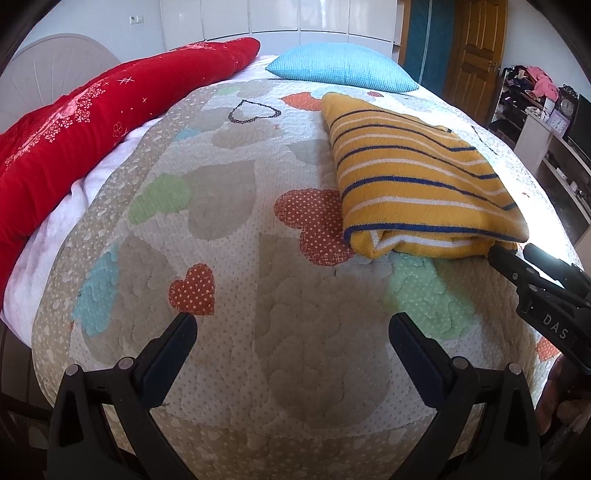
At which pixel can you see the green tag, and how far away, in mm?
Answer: green tag not found
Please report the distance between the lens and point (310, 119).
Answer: ~361 mm
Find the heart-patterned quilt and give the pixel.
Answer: (229, 221)
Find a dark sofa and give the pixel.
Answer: no dark sofa in this image
